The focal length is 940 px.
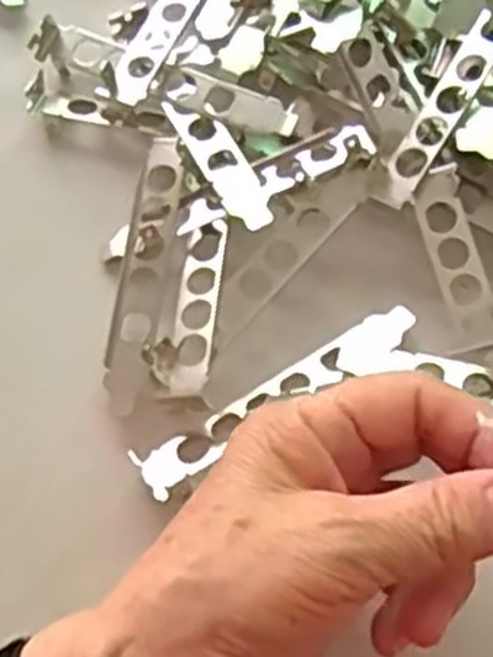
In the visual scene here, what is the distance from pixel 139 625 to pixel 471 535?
0.096 m

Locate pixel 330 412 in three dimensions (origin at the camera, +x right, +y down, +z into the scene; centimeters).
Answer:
(2.6, 2.6, 28.9)

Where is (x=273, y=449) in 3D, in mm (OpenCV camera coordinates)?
(8, 36, 285)

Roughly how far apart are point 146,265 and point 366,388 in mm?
124

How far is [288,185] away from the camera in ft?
1.241

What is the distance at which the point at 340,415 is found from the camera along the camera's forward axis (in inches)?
11.36

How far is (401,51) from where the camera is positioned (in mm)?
402

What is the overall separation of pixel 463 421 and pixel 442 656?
9.8 centimetres

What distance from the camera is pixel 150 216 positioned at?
0.384 m

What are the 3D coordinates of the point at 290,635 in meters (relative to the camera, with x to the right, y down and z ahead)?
(0.012, 0.083, 0.260)

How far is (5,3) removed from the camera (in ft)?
1.384

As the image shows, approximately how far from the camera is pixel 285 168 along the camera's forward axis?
382 mm

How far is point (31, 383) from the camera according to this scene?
37.7cm

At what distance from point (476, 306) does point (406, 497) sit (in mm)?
120

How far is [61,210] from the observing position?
0.399 m

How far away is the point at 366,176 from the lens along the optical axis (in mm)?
377

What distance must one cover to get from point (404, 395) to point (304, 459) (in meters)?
0.037
